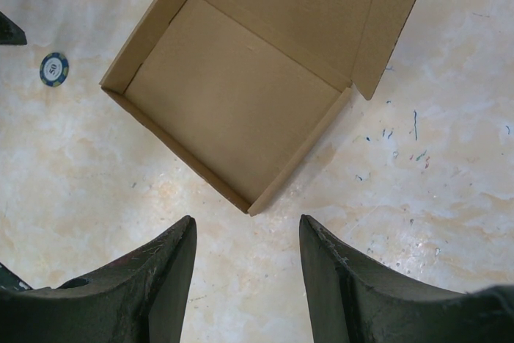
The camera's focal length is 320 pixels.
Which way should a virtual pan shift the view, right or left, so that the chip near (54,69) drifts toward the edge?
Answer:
right
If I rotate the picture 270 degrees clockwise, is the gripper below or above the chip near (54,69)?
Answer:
above
